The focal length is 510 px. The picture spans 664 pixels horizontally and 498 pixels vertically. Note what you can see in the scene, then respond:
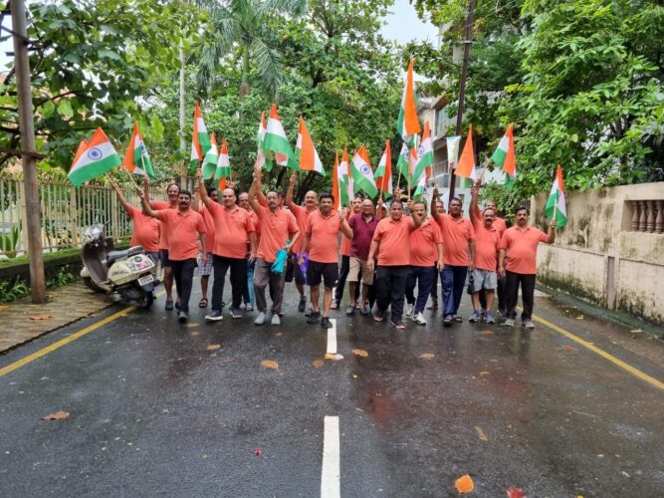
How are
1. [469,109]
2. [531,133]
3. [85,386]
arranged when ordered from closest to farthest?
[85,386] < [531,133] < [469,109]

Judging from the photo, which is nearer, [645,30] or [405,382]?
[405,382]

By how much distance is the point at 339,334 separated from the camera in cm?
661

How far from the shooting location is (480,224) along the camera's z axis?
25.5 feet

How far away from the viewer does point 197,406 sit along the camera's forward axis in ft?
13.3

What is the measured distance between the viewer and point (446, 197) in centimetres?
3644

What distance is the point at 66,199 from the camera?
1011 cm

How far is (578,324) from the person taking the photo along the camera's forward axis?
25.5 ft

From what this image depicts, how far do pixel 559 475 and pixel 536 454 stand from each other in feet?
0.90

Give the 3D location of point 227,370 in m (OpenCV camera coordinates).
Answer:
(-1.02, 1.19, 5.00)

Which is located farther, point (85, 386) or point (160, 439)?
point (85, 386)

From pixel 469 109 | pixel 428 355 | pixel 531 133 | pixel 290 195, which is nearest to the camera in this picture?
pixel 428 355

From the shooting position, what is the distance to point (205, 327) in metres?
6.75

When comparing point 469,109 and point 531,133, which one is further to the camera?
point 469,109

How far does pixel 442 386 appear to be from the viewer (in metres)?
4.70

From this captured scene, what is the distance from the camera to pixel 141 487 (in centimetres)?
288

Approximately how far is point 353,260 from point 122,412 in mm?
4688

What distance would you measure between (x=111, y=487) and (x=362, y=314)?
5.34 meters

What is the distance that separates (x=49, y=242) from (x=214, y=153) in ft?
13.5

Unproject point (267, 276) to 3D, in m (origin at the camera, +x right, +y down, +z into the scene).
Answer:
(-0.89, 0.38, 7.05)

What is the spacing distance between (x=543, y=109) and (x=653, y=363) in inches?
245

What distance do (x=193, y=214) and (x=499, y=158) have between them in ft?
15.7

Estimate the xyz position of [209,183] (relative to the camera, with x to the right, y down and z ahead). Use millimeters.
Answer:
(-6613, -3521, 27531)
